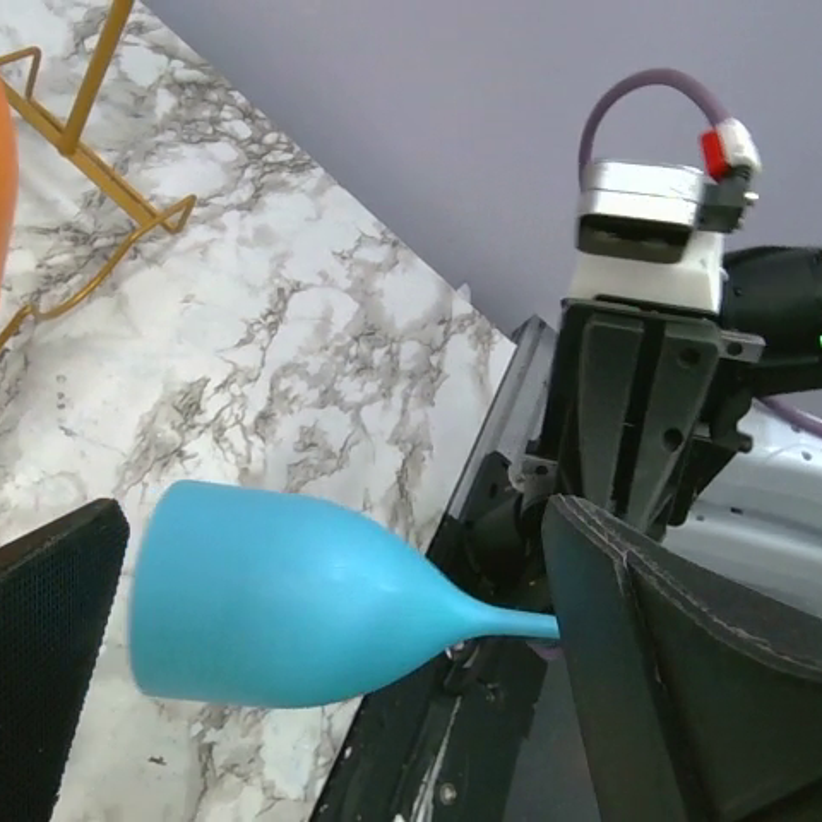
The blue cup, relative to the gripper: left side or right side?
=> To bring the tool in line with the blue cup, nudge it left.
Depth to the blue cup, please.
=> From the viewpoint of this photo, the blue cup is 0.239 m away.
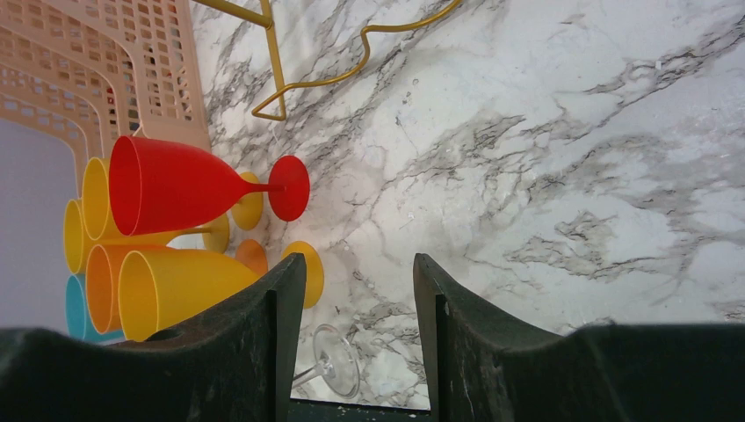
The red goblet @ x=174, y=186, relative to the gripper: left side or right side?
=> To bring the tool in line with the red goblet, nudge it left.
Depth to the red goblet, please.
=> From the viewpoint of this photo, the red goblet is 0.305 m away.
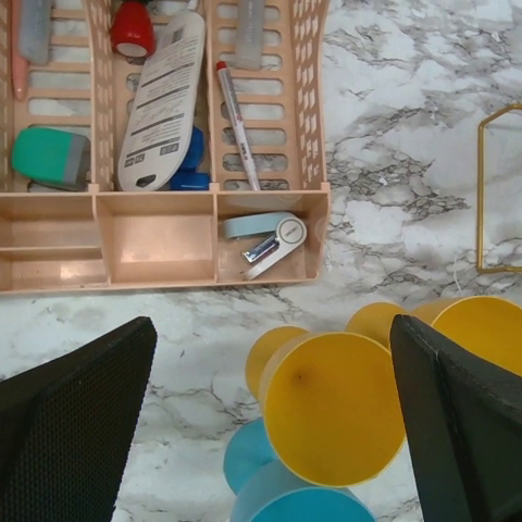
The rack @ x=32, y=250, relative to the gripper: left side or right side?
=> To bring the tool in line with the rack, nudge it left.
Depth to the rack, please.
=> From the viewpoint of this photo, the rack is 0.331 m away.
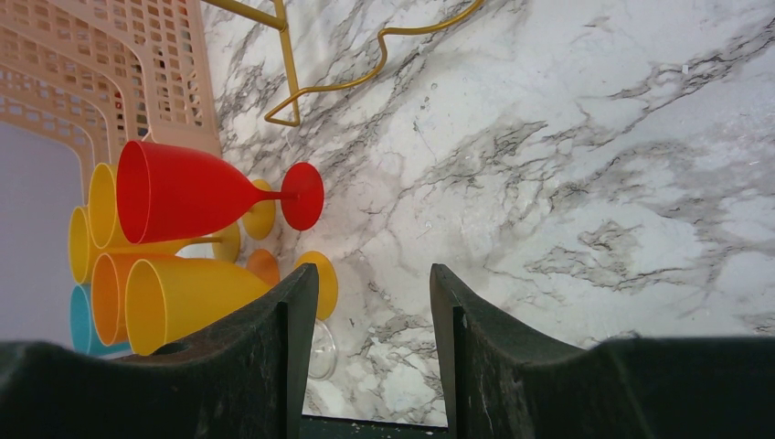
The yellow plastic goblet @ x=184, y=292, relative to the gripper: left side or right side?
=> To bring the tool in line with the yellow plastic goblet @ x=184, y=292, nudge it left.
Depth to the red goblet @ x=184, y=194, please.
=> From the viewpoint of this photo, the red goblet @ x=184, y=194 is 0.307 m away.
